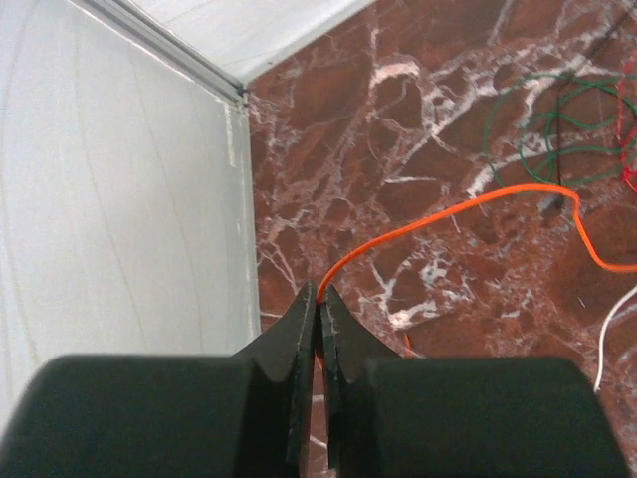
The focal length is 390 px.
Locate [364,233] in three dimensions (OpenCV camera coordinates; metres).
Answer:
(0.050, -0.008, 0.435)

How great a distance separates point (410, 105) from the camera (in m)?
0.436

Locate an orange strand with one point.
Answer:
[448, 211]

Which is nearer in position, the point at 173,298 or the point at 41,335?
the point at 41,335

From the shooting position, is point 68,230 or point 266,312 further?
point 266,312

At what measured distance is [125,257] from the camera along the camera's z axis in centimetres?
43.3

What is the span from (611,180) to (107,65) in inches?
21.90

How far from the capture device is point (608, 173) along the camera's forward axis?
315mm

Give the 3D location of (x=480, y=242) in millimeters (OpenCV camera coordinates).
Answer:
(150, 2, 362)

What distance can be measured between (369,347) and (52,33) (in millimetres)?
532

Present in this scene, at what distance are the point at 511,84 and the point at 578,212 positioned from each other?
144mm

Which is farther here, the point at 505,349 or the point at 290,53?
the point at 290,53

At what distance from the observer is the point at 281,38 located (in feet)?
1.872

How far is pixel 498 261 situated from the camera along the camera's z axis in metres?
0.349

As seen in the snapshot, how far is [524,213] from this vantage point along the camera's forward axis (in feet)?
1.135

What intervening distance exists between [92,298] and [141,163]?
180mm

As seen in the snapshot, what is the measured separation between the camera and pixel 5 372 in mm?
318

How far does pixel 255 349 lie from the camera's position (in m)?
0.084
